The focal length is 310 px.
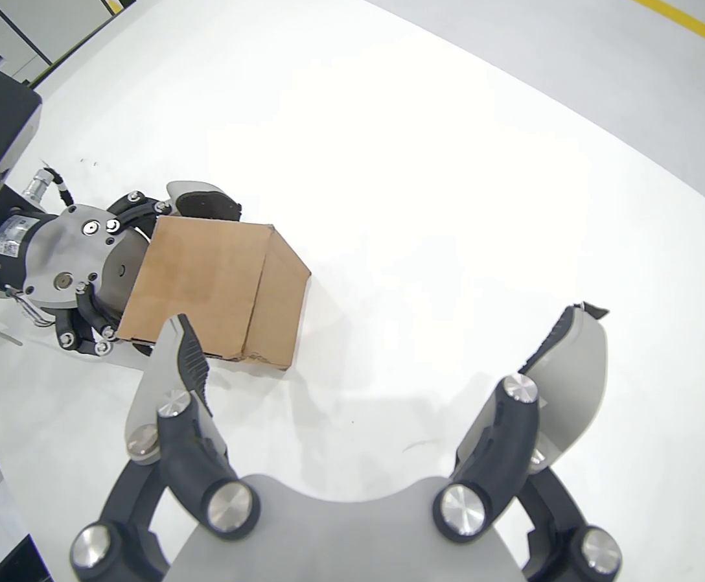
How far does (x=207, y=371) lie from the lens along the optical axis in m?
0.11

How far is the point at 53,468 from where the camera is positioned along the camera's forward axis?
253 millimetres

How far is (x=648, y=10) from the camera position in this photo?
1023mm

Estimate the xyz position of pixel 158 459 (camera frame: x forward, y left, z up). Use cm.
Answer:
(7.7, 4.9, -4.3)

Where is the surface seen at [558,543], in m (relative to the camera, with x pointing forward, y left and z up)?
(0.065, -0.047, -0.058)

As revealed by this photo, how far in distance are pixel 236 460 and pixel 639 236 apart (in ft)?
1.16

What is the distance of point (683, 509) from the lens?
0.17m

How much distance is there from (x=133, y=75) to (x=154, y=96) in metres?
0.06

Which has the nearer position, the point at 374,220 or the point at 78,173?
the point at 374,220

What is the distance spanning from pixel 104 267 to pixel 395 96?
28.1 cm

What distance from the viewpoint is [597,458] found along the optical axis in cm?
18.9

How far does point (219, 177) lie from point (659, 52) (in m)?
1.58

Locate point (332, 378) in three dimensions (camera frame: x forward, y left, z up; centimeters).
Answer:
(23.5, 1.6, -6.6)

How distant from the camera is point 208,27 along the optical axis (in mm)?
368

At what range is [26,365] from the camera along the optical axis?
284 mm

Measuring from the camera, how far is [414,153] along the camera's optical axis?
0.898 ft

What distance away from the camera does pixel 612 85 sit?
3.100 feet

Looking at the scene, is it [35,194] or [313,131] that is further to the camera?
[313,131]

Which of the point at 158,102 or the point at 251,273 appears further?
the point at 158,102

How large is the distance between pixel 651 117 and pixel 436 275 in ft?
4.05

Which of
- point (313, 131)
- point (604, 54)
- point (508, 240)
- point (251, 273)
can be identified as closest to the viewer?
point (251, 273)

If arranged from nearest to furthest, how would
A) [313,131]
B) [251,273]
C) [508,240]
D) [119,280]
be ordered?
[251,273] < [119,280] < [508,240] < [313,131]

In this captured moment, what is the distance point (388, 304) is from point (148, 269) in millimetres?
163
